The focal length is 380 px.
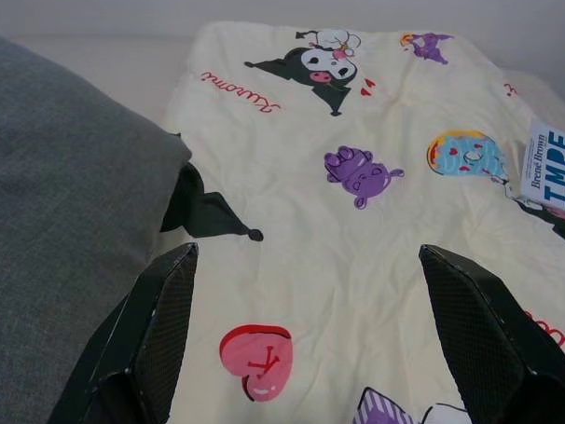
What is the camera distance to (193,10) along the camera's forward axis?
2.948 ft

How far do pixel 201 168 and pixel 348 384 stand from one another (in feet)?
1.066

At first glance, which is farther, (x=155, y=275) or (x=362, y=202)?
(x=362, y=202)

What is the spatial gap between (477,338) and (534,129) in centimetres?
66.7

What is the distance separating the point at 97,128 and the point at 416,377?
0.371m

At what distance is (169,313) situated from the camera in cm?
8.5

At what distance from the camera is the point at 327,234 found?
1.618 ft

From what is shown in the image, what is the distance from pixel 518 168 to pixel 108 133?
60.2 cm

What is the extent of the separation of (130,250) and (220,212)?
0.208 m

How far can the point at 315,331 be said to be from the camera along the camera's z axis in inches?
15.81

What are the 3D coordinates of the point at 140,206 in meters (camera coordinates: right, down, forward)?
(-0.115, -0.005, 0.307)

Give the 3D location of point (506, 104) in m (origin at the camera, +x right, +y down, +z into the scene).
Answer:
(0.420, -0.201, 0.714)

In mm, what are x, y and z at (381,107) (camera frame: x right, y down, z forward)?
(180, -189, 689)

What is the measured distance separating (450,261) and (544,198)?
581 mm

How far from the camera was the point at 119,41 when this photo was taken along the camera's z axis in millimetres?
919

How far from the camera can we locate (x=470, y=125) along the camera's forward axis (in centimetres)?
66.8

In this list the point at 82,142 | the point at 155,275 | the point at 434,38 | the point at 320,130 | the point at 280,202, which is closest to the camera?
the point at 155,275

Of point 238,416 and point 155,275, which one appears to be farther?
point 238,416

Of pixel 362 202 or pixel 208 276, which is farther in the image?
pixel 362 202

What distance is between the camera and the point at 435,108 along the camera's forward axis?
696mm

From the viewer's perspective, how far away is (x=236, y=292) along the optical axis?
419 mm

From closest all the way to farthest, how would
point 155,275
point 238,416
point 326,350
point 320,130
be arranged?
point 155,275 → point 238,416 → point 326,350 → point 320,130

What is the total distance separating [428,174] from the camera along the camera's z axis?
583 mm
